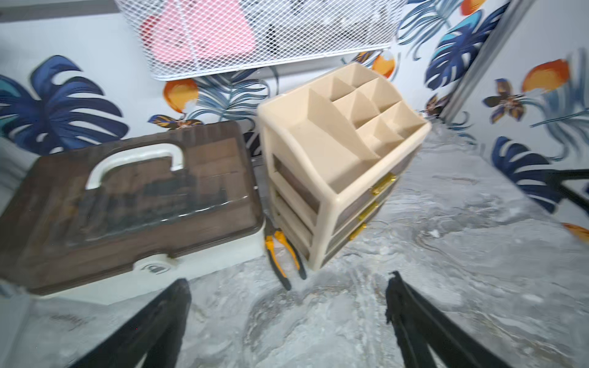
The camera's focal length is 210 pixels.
If the hand keeps moving straight where it points, how far until the fingertips are level with the toolbox located at (127, 215)? [cm] Number only.
15.4
Sideways distance, fingertips to the toolbox located at (127, 215)? [cm] Number only. Use signs: + is right.
-21.1
